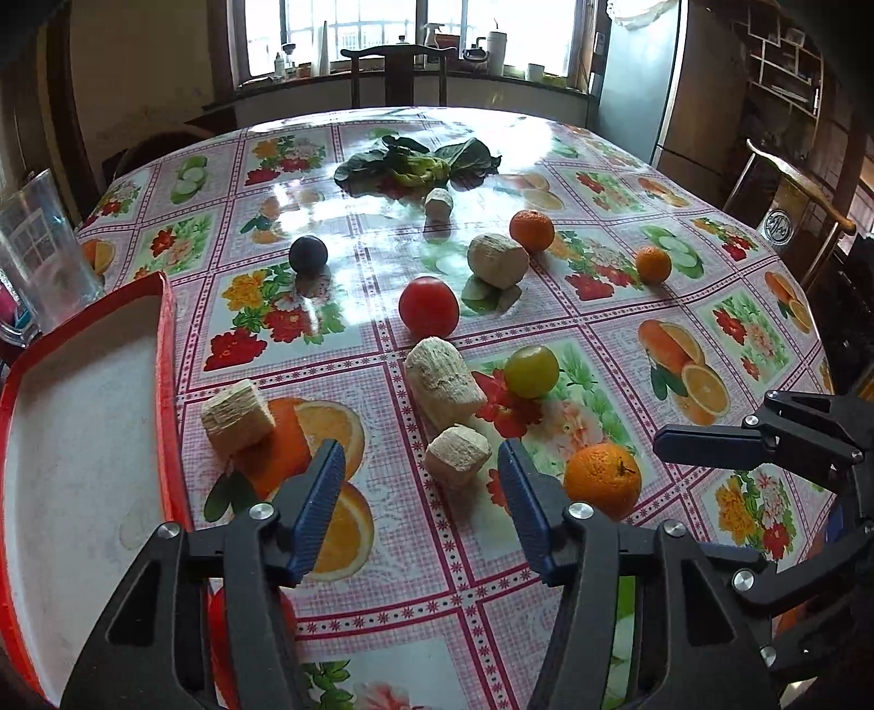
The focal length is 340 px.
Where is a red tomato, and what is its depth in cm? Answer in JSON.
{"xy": [427, 307], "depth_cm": 17.0}
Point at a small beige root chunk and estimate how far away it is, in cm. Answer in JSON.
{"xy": [457, 456], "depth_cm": 12.2}
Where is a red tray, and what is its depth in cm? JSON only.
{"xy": [166, 349], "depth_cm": 15.0}
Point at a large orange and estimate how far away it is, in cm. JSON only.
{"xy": [602, 479], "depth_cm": 10.9}
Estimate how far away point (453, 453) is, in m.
0.12
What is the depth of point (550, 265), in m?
0.24
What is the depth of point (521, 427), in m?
0.15
